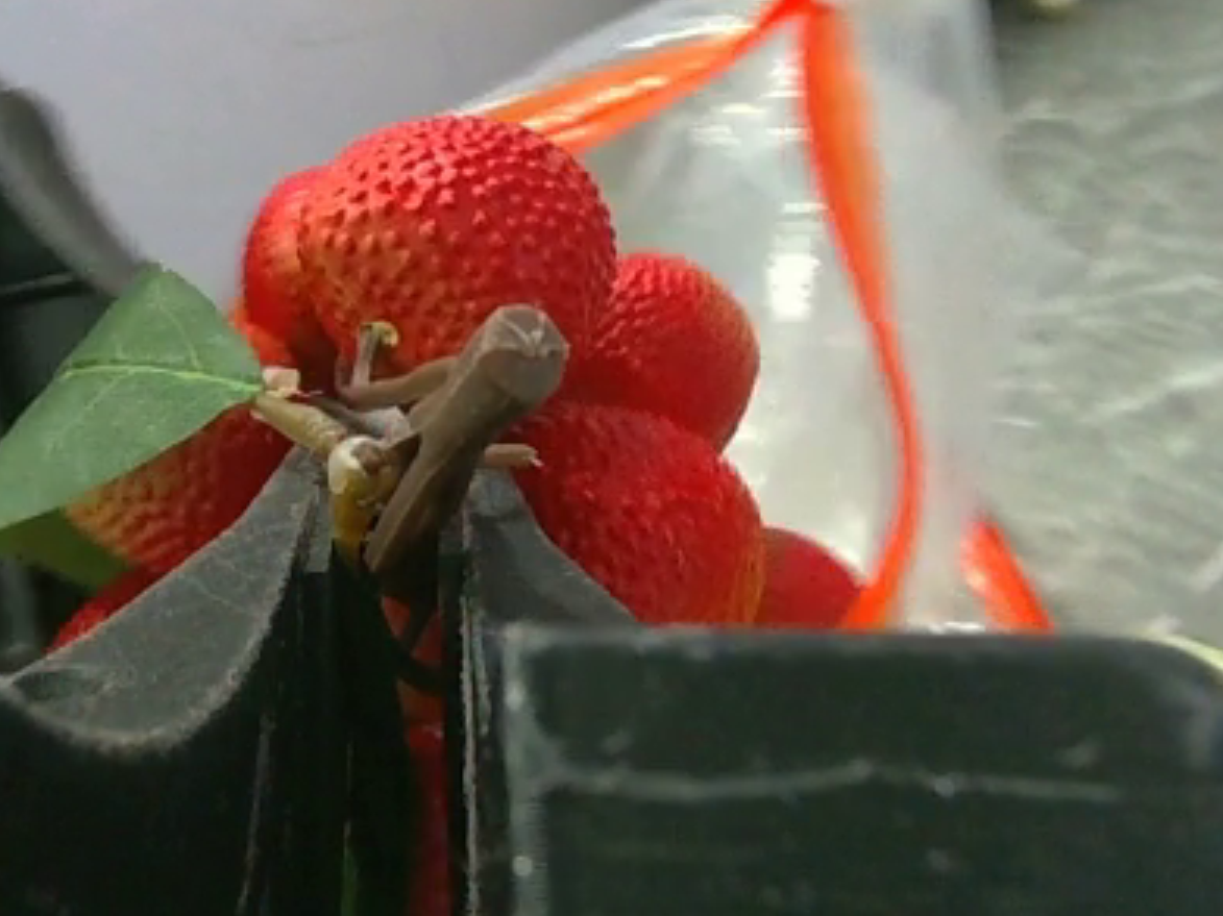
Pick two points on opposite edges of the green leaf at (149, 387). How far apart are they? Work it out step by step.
Physical size ≈ 3.2 cm
Opposite edges: (22, 527), (218, 312)
Apparent size = √((218 - 22)² + (527 - 312)²) = 291 px
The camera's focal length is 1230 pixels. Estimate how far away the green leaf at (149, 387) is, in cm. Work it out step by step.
Distance from the camera = focal length × physical size / apparent size = 1230 × 3.2 / 291 = 13.5 cm
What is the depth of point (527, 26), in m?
0.830
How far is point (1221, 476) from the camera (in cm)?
41.4
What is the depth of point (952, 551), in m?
0.426
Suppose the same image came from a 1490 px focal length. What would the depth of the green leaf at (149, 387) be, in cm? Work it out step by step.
Distance from the camera = focal length × physical size / apparent size = 1490 × 3.2 / 291 = 16.4 cm
